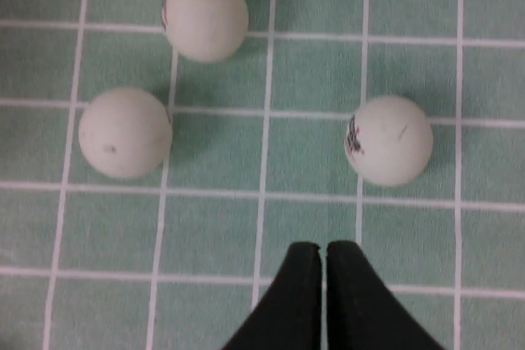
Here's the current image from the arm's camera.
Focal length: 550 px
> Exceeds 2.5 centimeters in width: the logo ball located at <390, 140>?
yes
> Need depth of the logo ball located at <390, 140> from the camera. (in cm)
~24.3 centimeters
